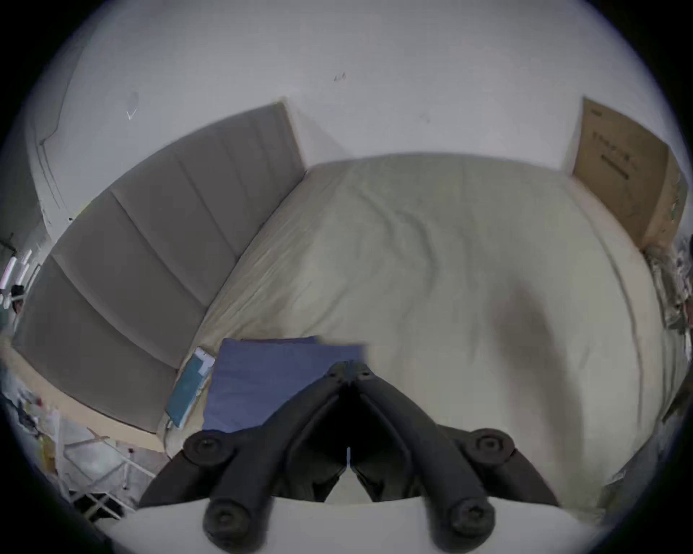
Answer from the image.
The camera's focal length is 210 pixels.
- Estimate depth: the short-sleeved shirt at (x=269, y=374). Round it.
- Roughly 27cm.
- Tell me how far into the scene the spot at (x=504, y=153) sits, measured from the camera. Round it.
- Roughly 67cm.
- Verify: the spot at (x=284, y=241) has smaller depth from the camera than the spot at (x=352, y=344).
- Nope.
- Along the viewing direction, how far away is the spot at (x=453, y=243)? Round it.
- Roughly 39cm.
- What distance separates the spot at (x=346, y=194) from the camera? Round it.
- Roughly 61cm.
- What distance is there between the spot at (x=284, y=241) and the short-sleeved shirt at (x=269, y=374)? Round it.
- Roughly 34cm.
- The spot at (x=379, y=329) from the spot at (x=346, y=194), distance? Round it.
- Roughly 46cm.
